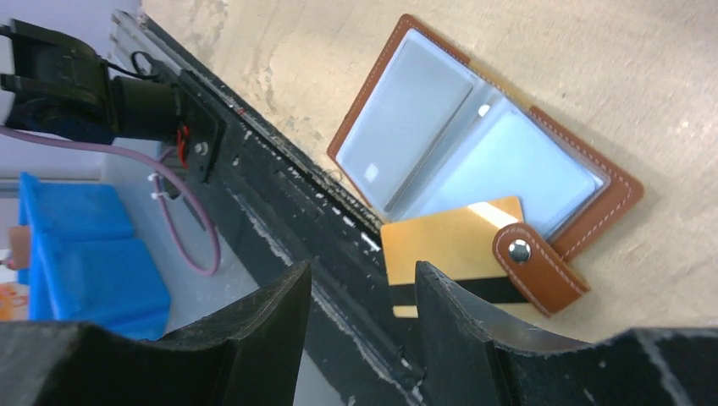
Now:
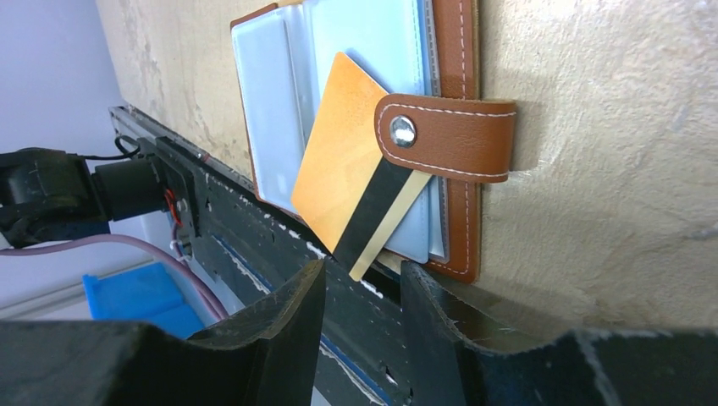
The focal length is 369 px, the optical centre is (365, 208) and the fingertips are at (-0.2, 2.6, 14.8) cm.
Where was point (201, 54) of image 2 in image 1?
[304, 31]
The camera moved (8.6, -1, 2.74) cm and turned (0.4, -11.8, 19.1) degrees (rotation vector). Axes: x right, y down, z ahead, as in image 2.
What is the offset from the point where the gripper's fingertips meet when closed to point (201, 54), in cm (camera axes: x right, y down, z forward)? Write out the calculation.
Match in image 1: (304, 31)
Lens distortion: small
Corrected for the turn = (304, 31) rotated by (-0.4, 11.8, -19.1) degrees = (327, 55)
Disparity in x = 327 - 201 = 126 px
Pixels from centre = 327 - 365 = -38 px
Depth = (focal length · move right - pixels from centre · move ahead) / disparity = (369 · 8.6 - (-38) · 2.74) / 126 = (3173.4 - (-104.12)) / 126 = 3277.52 / 126 = 26.0 cm
Right of the camera ≈ -11.7 cm
Down from the camera ≈ -11.0 cm
Offset = (right, down, depth) - fingertips = (-11.7, -11.0, 26.0) - (-0.2, 2.6, 14.8) = (-11.5, -13.6, 11.2) cm
Between the fingers? no
